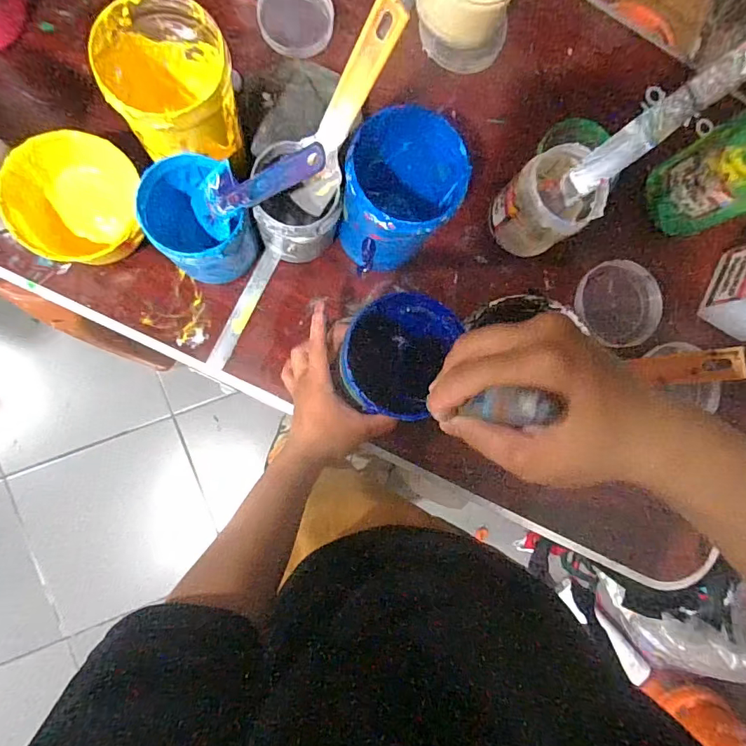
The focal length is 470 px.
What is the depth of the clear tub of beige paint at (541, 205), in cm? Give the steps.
Edges: (500, 247), (608, 181)
Actual span ≈ 13.1 cm
Span in the image = √((608 - 500)² + (247 - 181)²) = 127 px
Depth = focal length · actual span / span in the image = 470 · 13.1 / 127 = 48.5 cm
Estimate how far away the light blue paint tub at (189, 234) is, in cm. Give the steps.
Edges: (197, 154), (198, 282)
Actual span ≈ 11.7 cm
Span in the image = √((198 - 197)² + (282 - 154)²) = 128 px
Depth = focal length · actual span / span in the image = 470 · 11.7 / 128 = 43.0 cm
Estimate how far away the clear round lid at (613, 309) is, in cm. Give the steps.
Edges: (573, 304), (663, 304)
Actual span ≈ 10.4 cm
Span in the image = 663 - 573 = 90 px
Depth = focal length · actual span / span in the image = 470 · 10.4 / 90 = 54.3 cm
